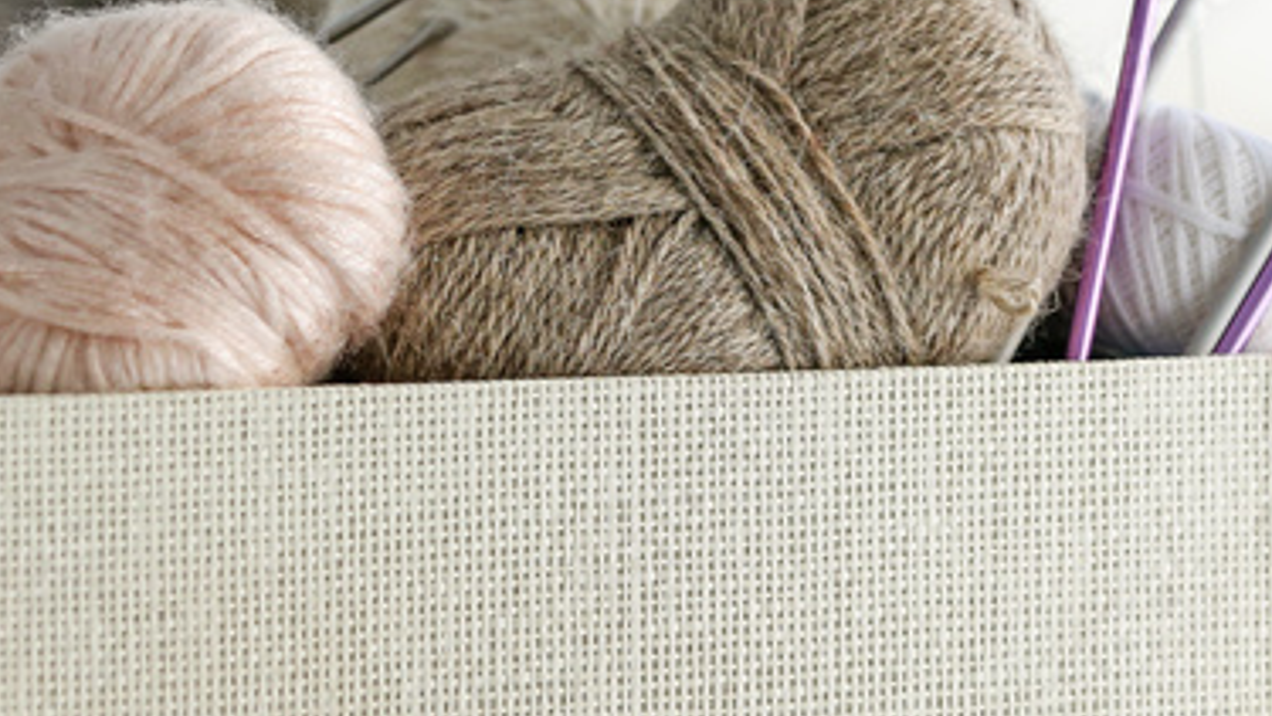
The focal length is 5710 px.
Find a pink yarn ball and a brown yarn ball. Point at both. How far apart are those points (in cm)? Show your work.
Pink yarn ball: pixel (147, 215), depth ≈ 88.8 cm
Brown yarn ball: pixel (751, 174), depth ≈ 91.9 cm
Offset in the image plane ≈ 9.4 cm
Depth offset = 91.9 − 88.8 = 3.1 cm
Straight-line distance = √(offset in the image plane² + depth offset²) = √(9.4² + 3.1²) = 9.9 cm
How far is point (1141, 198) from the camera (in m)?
0.95
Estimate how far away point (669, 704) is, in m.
0.90
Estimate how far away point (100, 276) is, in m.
0.89
